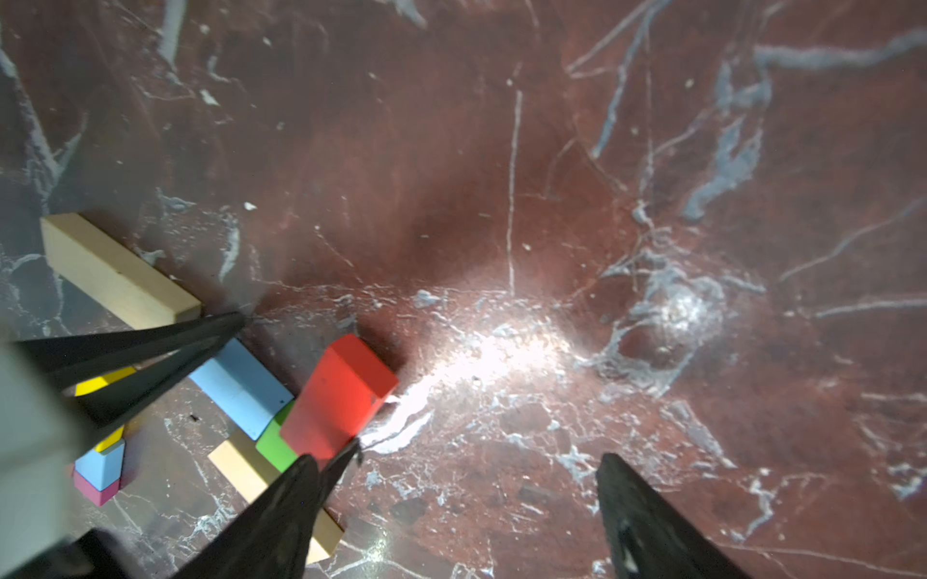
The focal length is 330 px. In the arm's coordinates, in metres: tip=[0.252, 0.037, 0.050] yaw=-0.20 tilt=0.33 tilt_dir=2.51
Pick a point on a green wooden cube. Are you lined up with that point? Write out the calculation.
Green wooden cube: at (273, 444)
Going straight down, the gripper lands at: (489, 382)
Error right in the picture ≈ -0.110 m
Error up in the picture ≈ -0.050 m
Picture right, in the arm's axes = (cos(yaw), sin(yaw)) = (cos(-0.20), sin(-0.20)) = (0.980, -0.199)
Picture up, in the arm's axes = (-sin(yaw), cos(yaw)) = (0.199, 0.980)
Move = error right × picture right + error up × picture up = -0.110 × (0.980, -0.199) + (-0.050) × (0.199, 0.980) = (-0.118, -0.027) m
Target = tip + move = (0.252, 0.037) + (-0.118, -0.027) = (0.134, 0.010) m
Distance to move = √((-0.118)² + (-0.027)²) = 0.121 m
Lined up (within 0.02 m)? 0.121 ≥ 0.02, so no
